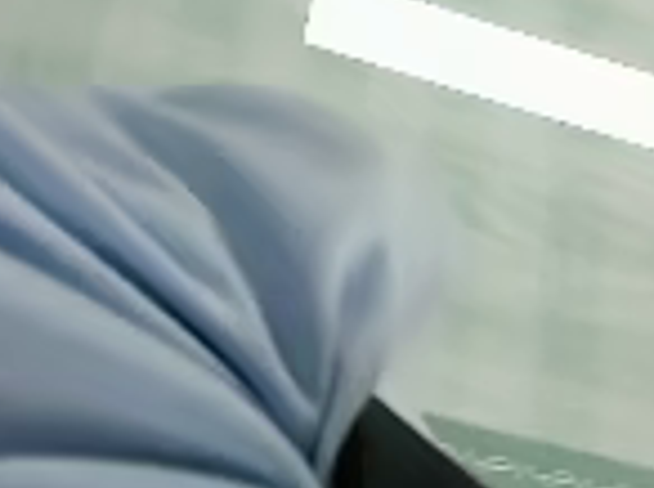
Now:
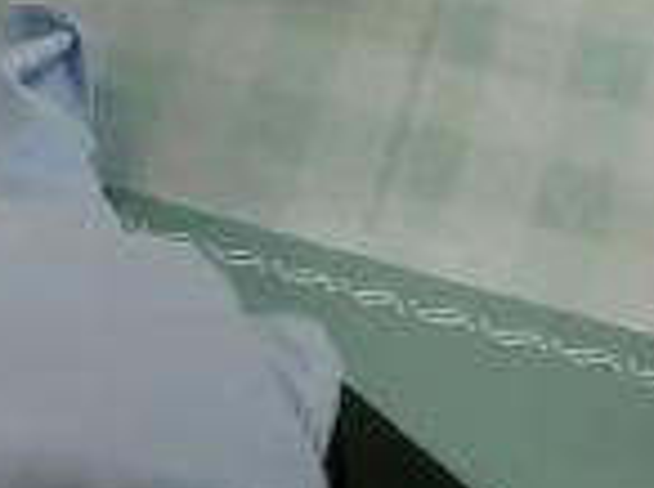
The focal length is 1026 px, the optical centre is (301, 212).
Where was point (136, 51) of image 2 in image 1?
out of view
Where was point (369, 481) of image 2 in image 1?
on the gripper
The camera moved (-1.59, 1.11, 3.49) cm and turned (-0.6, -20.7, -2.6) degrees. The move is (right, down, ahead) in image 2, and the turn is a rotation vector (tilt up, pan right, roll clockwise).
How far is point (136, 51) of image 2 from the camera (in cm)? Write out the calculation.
Same point in image 1: out of view, so can't triangulate
Estimated depth ≈ 54.5 cm
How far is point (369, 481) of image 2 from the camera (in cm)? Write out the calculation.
Same point in image 1: it moves with the camera, so can't triangulate
Estimated depth ≈ 14.9 cm
